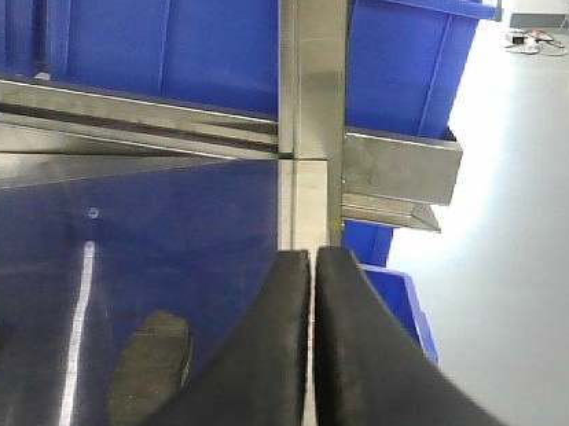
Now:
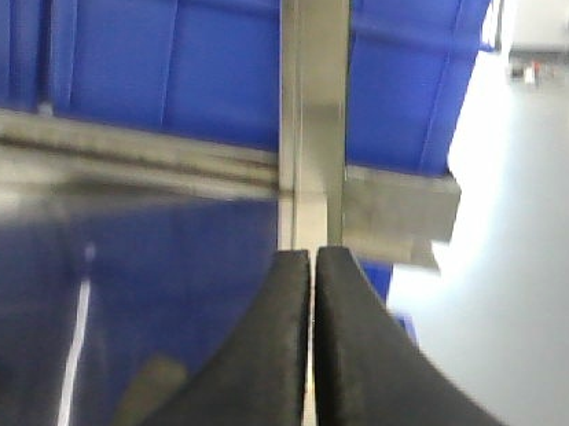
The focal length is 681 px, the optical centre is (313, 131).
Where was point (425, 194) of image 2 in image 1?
[426, 155]
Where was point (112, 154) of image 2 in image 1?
[110, 120]
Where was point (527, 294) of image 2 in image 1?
[526, 260]
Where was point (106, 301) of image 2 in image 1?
[109, 260]
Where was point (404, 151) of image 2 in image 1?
[403, 115]
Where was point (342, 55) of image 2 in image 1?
[340, 18]
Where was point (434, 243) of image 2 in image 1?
[435, 204]
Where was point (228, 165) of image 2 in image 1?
[227, 130]
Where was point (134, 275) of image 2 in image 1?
[134, 237]
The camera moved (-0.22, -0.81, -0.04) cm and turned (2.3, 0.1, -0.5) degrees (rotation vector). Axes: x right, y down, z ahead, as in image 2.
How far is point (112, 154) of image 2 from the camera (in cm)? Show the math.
Match in image 1: (110, 120)
Lens distortion: small
With the camera's turn undone = (110, 120) rotated by (-2.3, -0.1, 0.5) degrees = (109, 146)
Disparity in y = 146 - 154 = -8 px, too small to triangulate
Estimated depth ≈ 70.3 cm
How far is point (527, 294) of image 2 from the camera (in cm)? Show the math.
Match in image 1: (526, 260)
Lens distortion: small
With the camera's turn undone = (526, 260) rotated by (-2.3, -0.1, 0.5) degrees = (525, 290)
Disparity in y = 290 - 294 = -4 px, too small to triangulate
Estimated depth ≈ 212.6 cm
